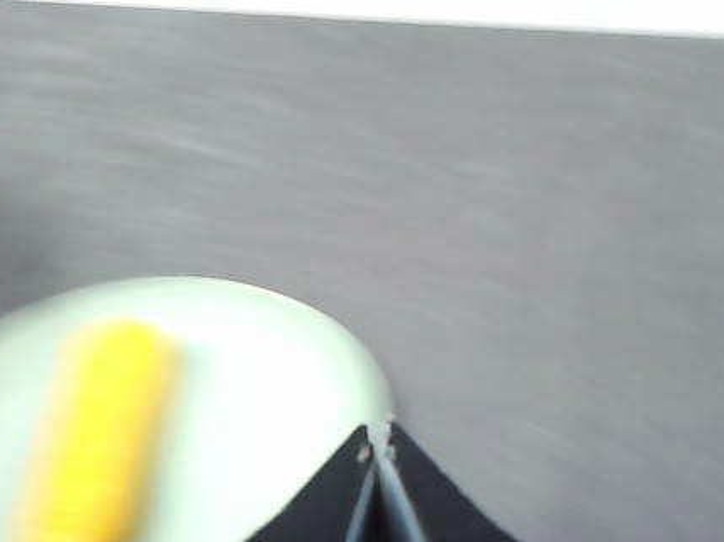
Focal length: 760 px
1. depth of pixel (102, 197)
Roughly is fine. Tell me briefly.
504 mm from the camera.
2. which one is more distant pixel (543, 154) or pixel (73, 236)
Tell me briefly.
Pixel (543, 154), it's more distant.
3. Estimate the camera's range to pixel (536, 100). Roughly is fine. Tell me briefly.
609 mm.
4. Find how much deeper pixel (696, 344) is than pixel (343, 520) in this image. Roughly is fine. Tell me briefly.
The gap is 292 mm.
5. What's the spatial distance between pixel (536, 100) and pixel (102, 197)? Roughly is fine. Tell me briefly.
Straight line: 336 mm.
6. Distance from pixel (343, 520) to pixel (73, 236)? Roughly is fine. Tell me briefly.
About 417 mm apart.
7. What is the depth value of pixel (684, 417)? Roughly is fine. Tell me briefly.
It's about 347 mm away.
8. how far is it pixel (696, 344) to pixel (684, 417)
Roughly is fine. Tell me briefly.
The distance is about 53 mm.
